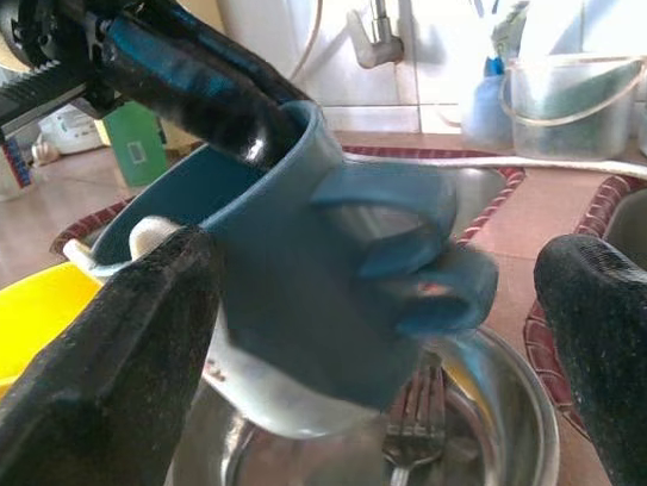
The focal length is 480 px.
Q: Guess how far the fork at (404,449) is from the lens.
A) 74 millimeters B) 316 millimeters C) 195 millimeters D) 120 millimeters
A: C)
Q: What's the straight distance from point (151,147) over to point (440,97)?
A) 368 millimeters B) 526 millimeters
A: A)
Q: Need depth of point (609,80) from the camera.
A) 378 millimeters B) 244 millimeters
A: A)
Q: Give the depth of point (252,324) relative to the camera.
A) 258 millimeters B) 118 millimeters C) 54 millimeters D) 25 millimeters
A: B)
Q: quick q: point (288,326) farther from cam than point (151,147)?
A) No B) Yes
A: A)
